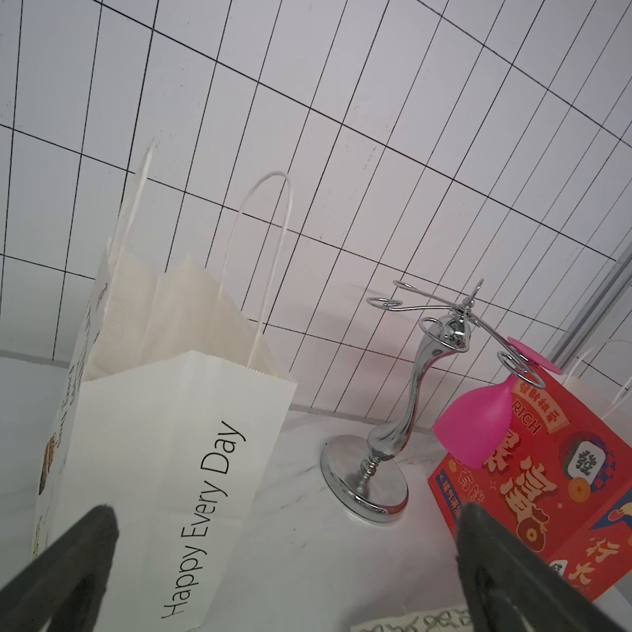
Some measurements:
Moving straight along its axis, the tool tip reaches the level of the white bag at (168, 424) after 9.6 centimetres.
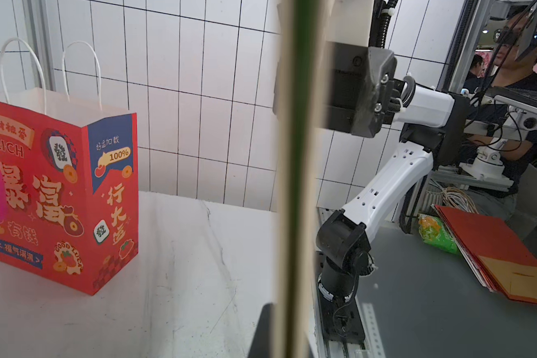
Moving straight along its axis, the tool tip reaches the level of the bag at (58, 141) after 28.0 centimetres.
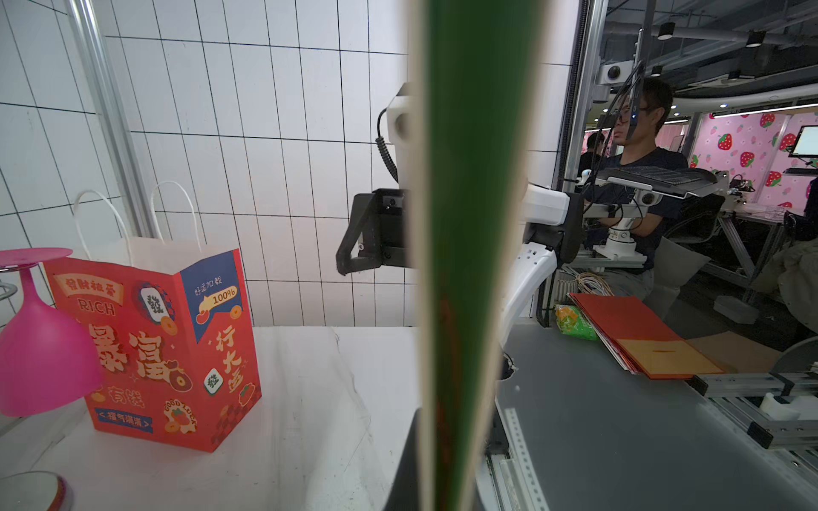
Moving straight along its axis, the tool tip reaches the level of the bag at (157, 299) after 23.5 centimetres.
